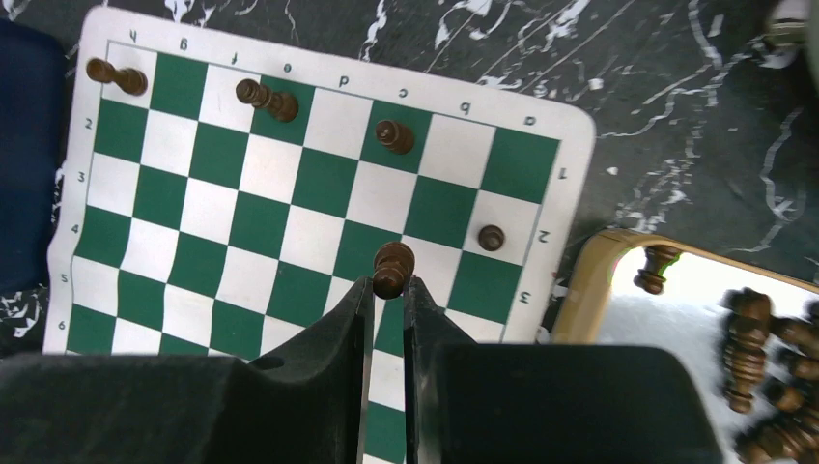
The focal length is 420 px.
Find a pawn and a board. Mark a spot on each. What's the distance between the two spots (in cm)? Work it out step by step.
Pawn: pixel (492, 237), depth ≈ 24.0 cm
Board: pixel (222, 213), depth ≈ 27.2 cm
Difference in the image plane ≈ 17.0 cm
Depth difference = 27.2 − 24.0 = 3.2 cm
Total distance = √(difference in the image plane² + depth difference²) = √(17.0² + 3.2²) = 17.3 cm
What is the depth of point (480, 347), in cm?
3.5
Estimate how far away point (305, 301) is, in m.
0.268
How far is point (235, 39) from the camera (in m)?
0.259
